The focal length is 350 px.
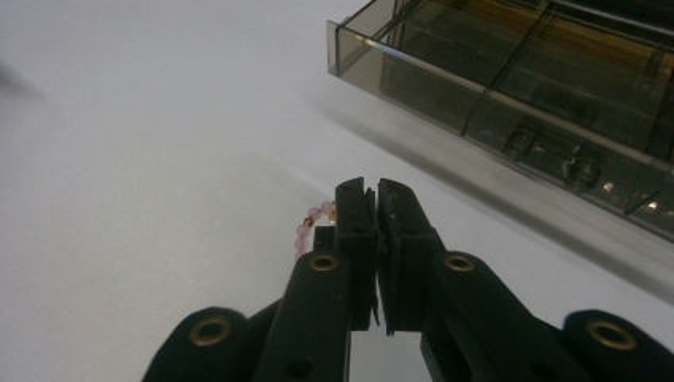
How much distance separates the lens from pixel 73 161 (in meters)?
0.23

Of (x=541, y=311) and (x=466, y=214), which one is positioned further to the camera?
(x=466, y=214)

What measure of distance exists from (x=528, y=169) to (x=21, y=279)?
261mm

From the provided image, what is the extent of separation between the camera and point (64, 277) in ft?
0.61

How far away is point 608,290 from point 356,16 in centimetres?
19.9

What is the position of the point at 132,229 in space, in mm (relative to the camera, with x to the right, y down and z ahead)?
(-121, 23, 205)

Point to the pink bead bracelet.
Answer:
(312,223)

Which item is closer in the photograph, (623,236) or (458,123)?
(458,123)

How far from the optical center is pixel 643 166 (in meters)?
0.12

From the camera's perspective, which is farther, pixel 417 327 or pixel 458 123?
pixel 458 123

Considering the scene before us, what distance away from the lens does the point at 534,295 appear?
0.613 ft

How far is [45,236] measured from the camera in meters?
0.20

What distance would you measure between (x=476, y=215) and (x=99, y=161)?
0.828 feet

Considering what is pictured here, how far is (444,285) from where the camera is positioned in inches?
2.54

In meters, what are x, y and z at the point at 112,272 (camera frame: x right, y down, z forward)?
(-0.124, 0.045, 0.189)

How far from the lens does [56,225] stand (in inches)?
8.08

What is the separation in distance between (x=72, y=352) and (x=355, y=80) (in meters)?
0.19

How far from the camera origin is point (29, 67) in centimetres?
29.0
